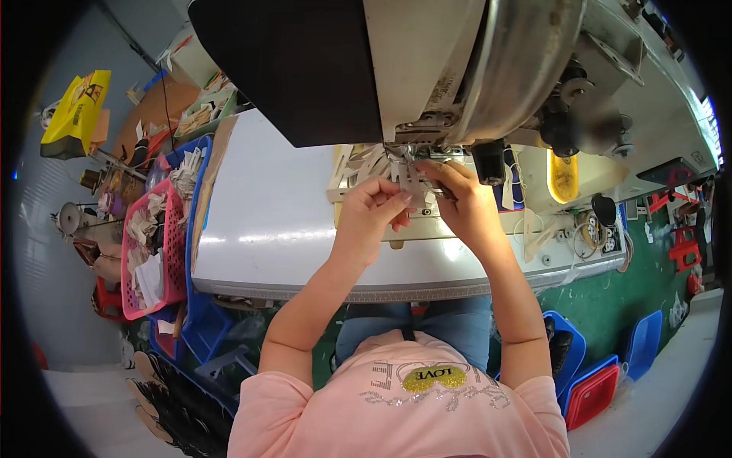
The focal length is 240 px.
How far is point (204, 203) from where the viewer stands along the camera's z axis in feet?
1.660

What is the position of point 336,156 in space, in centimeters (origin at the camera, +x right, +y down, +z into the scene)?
(-7.2, -15.3, 46.5)

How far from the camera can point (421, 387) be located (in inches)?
9.14

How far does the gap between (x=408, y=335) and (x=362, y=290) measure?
0.448ft

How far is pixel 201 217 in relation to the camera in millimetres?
498

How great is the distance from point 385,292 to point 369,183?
0.235m

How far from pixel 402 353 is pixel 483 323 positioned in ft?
0.810

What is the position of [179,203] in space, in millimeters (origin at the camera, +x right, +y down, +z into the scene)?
(-617, -84, 561)

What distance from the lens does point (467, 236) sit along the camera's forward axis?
9.53 inches

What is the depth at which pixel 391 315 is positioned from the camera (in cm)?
54.8

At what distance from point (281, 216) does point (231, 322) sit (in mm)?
779

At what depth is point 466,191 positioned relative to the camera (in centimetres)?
21.8

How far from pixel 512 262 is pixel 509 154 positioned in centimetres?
27.5

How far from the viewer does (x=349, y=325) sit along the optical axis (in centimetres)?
55.5

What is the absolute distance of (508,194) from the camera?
0.401 metres

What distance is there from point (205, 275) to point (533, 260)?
751 millimetres

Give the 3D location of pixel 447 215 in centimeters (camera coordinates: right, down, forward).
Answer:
(8.4, -1.7, 25.0)

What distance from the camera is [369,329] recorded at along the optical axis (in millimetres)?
503
